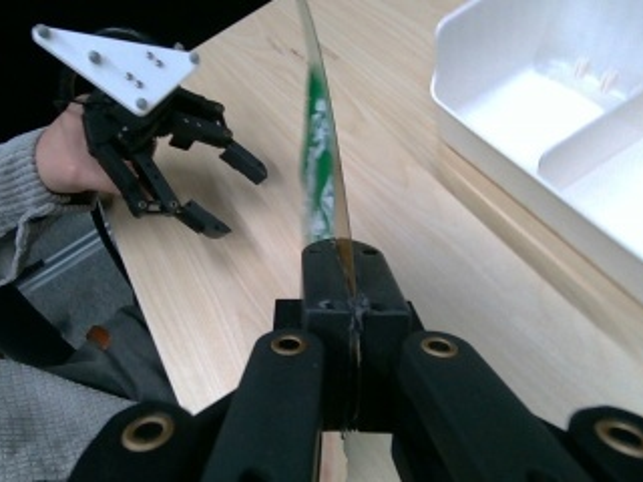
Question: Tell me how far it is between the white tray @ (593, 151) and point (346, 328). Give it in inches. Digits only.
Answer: 11.6

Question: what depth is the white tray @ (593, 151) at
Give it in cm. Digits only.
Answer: 30.1

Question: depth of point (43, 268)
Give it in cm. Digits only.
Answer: 126.4

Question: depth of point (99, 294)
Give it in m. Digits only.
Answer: 1.167

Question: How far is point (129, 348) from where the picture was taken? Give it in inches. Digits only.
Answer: 17.2

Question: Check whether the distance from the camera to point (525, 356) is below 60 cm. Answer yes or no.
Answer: Yes.

